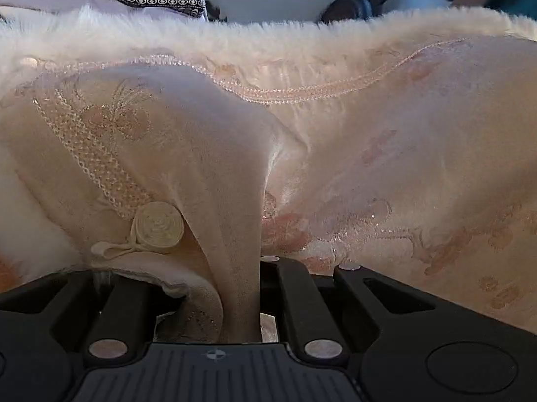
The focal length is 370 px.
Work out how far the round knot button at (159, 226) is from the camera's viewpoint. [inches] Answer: 3.8
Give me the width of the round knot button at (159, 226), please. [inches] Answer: 0.5
